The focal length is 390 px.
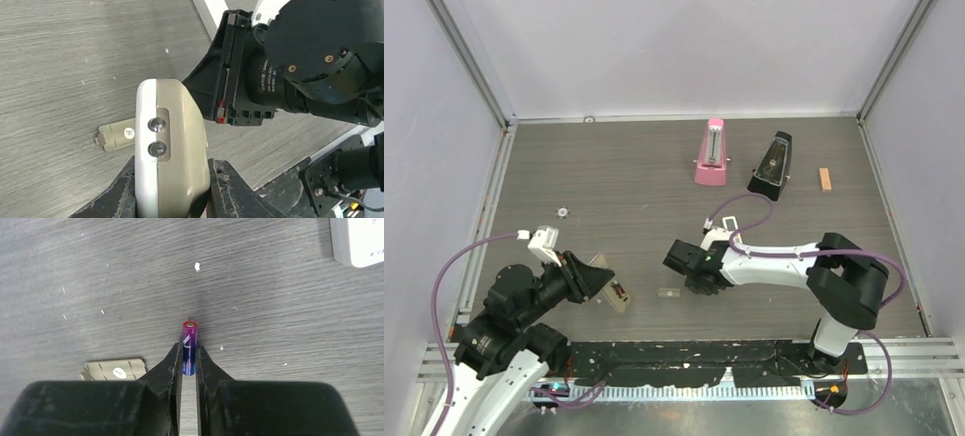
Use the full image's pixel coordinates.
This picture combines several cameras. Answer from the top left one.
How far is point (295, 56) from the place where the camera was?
22.9 cm

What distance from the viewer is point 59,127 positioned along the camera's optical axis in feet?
1.090

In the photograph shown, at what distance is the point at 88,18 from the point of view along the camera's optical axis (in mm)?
379

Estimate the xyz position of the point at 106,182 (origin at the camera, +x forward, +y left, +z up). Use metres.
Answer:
(0.348, 0.078, -0.067)

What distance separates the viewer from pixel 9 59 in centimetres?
31.9

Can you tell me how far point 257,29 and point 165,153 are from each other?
0.242 meters

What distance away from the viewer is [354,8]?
0.215 meters

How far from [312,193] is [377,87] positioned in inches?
12.62

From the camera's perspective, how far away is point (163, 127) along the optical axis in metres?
0.112

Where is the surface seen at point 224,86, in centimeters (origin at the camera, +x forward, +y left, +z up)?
(34.5, -2.8, 2.0)

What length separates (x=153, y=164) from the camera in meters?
0.106

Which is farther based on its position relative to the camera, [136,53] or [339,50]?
[136,53]

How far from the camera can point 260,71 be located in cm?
32.2

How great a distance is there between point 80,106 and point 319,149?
1.282 ft

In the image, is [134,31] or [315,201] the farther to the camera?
[315,201]

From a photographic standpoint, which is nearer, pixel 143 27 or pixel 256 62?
pixel 256 62

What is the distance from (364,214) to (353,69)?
473mm
